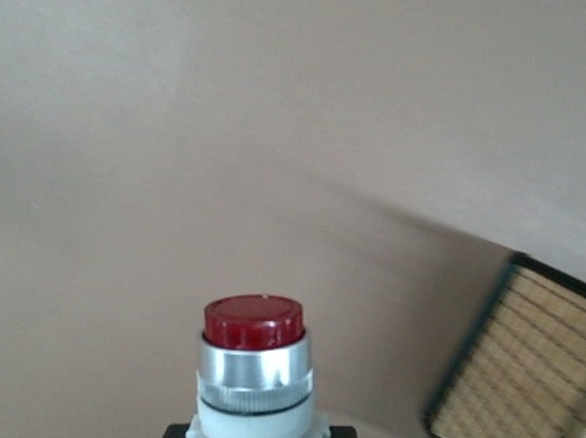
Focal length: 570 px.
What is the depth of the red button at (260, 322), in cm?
13.1
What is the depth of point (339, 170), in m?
0.42
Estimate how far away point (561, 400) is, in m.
0.33
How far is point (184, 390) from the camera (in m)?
0.46
